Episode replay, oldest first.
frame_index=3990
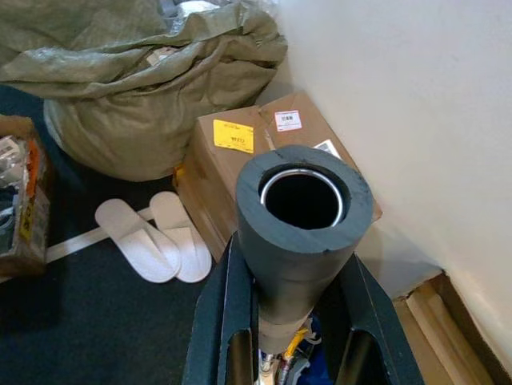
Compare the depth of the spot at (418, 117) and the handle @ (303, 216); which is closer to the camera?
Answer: the handle @ (303, 216)
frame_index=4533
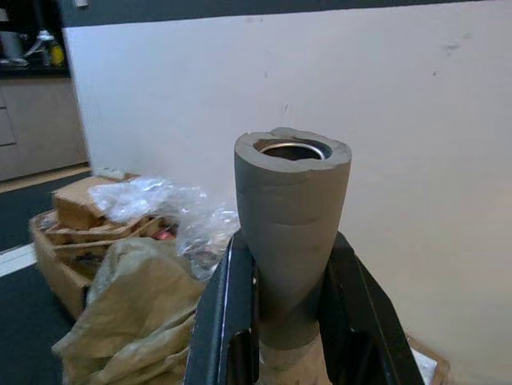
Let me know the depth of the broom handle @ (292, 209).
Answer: 6.6 cm
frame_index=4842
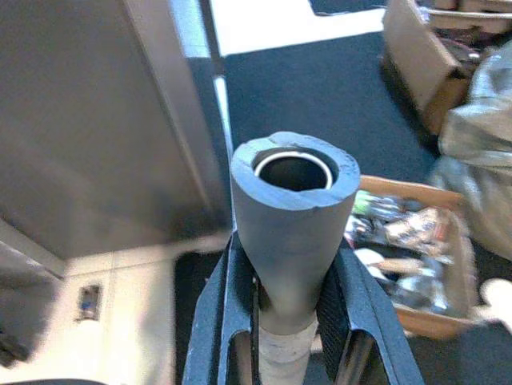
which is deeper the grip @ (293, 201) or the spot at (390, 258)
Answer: the spot at (390, 258)
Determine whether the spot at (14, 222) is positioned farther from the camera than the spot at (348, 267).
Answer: yes
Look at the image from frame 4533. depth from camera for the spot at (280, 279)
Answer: 7.6 cm
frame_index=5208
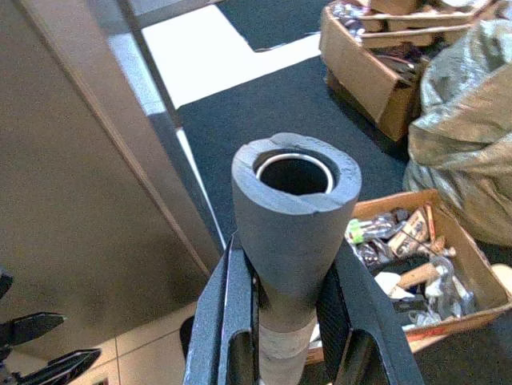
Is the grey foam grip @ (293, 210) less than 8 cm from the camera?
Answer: yes
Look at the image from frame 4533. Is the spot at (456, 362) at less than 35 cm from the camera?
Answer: no
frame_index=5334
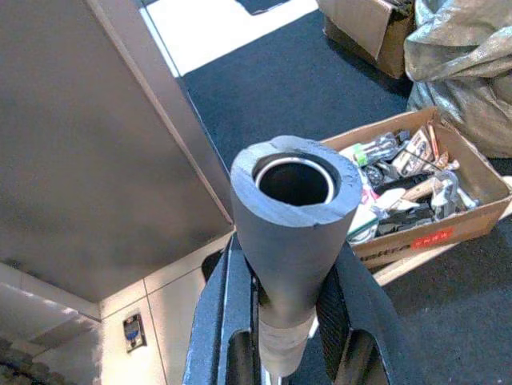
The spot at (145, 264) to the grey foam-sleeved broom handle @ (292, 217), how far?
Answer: 97.1 cm
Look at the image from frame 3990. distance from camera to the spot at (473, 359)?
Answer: 61.1 cm
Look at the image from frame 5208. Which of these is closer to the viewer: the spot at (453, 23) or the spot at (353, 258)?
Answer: the spot at (353, 258)
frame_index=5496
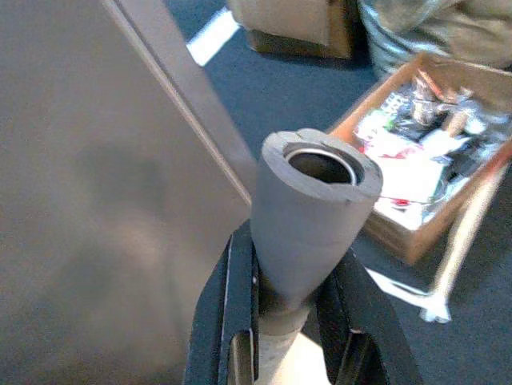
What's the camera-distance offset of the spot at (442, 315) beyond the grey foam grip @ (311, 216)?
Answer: 63.2 cm
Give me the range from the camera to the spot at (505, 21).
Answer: 82.3 cm
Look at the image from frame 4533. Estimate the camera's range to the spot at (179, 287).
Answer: 84.9 cm
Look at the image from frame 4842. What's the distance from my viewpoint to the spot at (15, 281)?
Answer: 97.0 cm
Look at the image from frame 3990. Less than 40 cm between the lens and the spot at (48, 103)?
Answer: no
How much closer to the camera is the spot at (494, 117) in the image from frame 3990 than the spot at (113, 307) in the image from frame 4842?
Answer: 41.7 cm
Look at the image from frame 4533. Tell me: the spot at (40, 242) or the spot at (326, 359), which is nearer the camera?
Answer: the spot at (326, 359)
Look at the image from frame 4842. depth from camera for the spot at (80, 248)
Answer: 99.8 cm
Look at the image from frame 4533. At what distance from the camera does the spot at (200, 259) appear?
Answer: 95.5 cm
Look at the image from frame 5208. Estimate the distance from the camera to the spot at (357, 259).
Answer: 8.2 cm
